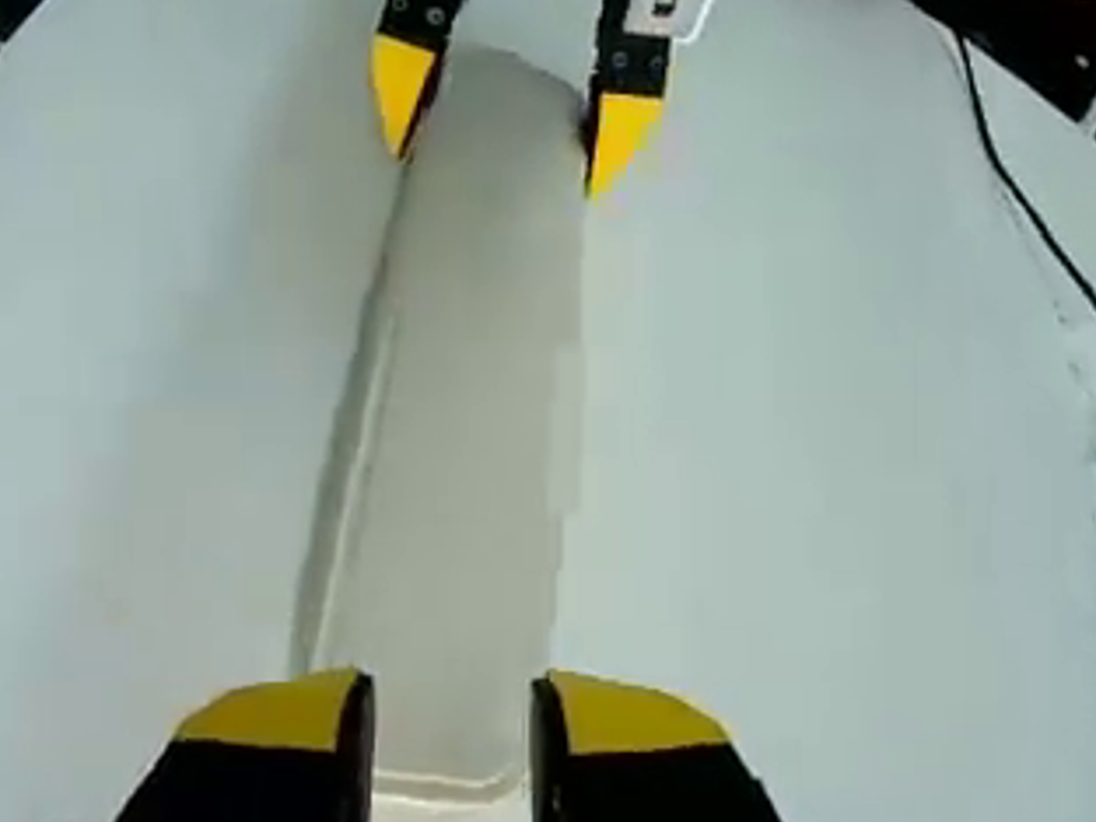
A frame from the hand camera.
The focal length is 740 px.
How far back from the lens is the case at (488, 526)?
Approx. 17.1 centimetres
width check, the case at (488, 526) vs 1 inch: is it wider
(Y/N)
Y
